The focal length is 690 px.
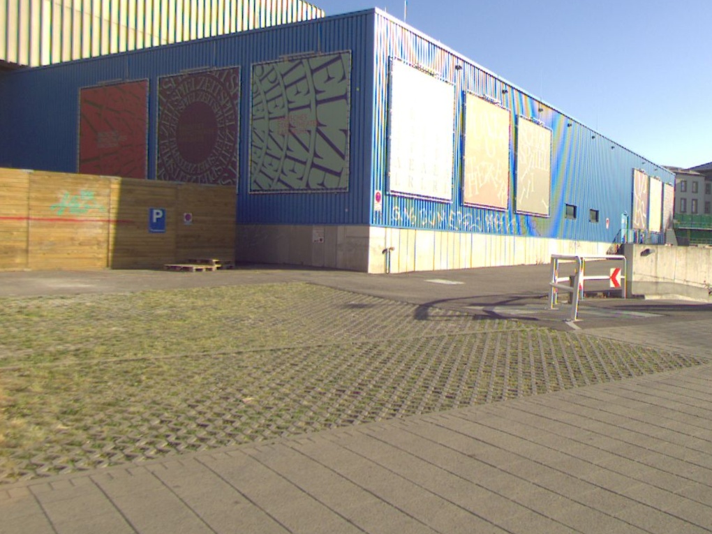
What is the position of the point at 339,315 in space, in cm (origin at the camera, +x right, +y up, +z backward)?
(-23, -74, -1110)

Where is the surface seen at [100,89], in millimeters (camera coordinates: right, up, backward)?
(-10302, 7007, -29900)

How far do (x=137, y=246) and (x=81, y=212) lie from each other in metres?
1.76

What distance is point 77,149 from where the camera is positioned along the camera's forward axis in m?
30.8

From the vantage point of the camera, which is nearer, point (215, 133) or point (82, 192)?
point (82, 192)

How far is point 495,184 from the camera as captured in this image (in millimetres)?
29318

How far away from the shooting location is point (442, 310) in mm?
11929

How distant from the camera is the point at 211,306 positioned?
1197 centimetres

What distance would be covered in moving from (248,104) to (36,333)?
694 inches

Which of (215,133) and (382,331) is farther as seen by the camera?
(215,133)

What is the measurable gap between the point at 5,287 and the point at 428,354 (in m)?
9.91

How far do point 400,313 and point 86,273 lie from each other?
31.9ft

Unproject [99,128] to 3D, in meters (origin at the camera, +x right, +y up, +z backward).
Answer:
(-10.33, 5.47, -29.92)

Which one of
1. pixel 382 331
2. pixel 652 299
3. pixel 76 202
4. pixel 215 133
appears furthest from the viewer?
pixel 215 133

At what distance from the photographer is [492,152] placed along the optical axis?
28.9 metres

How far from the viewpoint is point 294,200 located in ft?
78.6

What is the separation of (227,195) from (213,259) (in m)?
2.00

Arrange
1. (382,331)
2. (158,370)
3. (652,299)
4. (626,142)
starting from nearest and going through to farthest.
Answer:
(158,370)
(382,331)
(652,299)
(626,142)

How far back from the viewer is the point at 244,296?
1368cm

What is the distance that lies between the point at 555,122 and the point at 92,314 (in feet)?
97.1

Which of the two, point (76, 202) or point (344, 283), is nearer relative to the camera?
point (344, 283)

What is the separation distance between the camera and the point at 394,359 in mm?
7457

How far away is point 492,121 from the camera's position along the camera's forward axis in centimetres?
2886
